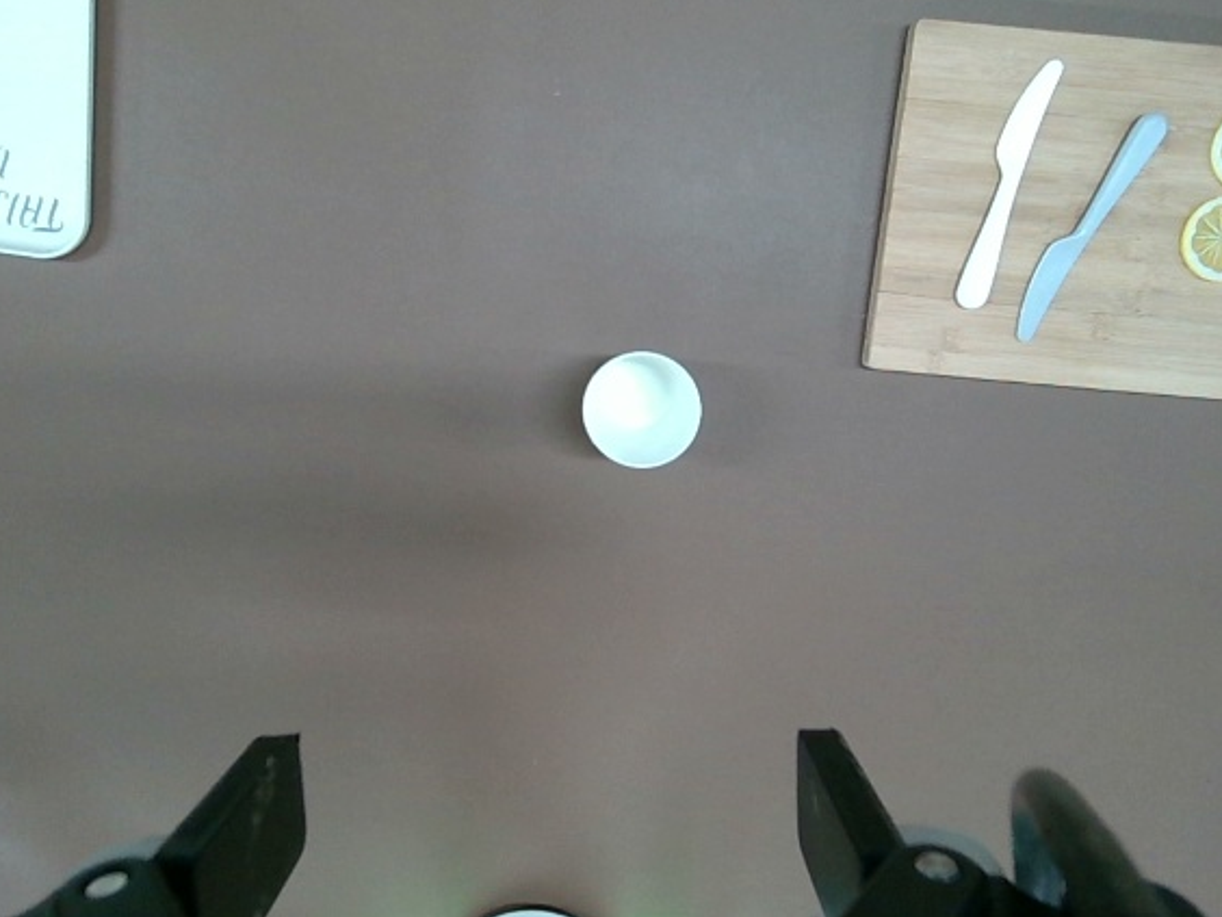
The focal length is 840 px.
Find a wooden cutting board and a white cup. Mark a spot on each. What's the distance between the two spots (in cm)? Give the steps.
Wooden cutting board: at (1132, 326), depth: about 60.5 cm
White cup: at (640, 404), depth: about 61.0 cm
Gap in the image plane: about 36.3 cm
Depth gap = 61.0 - 60.5 = 0.5 cm
Straight-line distance = sqrt(gap in the image plane^2 + depth gap^2) = sqrt(36.3^2 + 0.5^2) = 36.3 cm
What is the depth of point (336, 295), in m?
0.61
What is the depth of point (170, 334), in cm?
61.2
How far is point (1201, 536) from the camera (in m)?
0.65
